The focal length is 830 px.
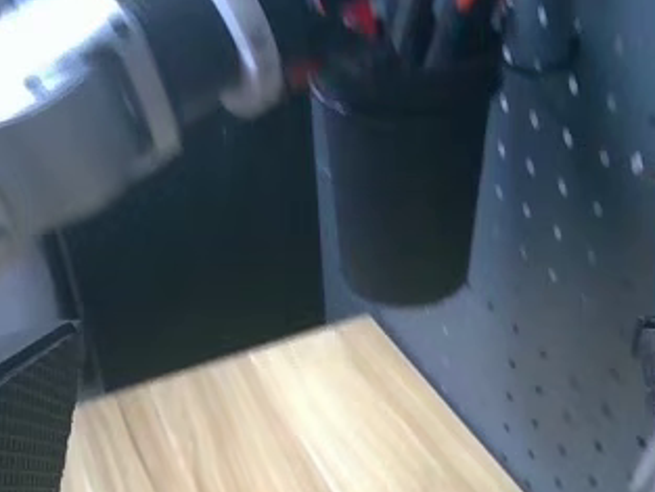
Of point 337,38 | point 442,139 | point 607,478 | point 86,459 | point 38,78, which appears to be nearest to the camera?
point 38,78

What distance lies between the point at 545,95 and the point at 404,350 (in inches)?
10.74

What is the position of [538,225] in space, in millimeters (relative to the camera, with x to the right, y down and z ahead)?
(98, -10, 391)

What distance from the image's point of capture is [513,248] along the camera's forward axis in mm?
418

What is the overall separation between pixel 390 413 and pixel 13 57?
37.9cm

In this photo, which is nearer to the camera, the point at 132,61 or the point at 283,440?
the point at 132,61

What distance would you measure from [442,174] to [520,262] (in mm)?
100

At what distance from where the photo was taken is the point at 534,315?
418 mm

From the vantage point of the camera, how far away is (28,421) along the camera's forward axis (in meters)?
0.081

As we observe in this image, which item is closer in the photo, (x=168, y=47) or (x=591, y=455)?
(x=168, y=47)

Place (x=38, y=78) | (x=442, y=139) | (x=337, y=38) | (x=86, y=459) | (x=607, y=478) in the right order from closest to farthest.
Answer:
(x=38, y=78) < (x=337, y=38) < (x=442, y=139) < (x=607, y=478) < (x=86, y=459)

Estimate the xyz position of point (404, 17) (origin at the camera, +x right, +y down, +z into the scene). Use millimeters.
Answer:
(28, -84, 307)

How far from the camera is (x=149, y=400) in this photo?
56.2 centimetres

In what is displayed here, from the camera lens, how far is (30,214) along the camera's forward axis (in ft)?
0.719

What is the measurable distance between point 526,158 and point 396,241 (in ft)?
0.251

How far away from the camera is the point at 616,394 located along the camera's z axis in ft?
1.218

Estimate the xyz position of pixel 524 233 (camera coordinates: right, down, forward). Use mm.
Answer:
(95, -6, 406)

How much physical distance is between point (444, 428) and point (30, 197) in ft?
1.201

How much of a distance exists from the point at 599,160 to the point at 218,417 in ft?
1.023

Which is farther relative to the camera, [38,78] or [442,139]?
[442,139]

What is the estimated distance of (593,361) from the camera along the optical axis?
380mm

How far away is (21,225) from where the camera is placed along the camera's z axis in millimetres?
219

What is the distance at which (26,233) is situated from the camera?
22.1cm
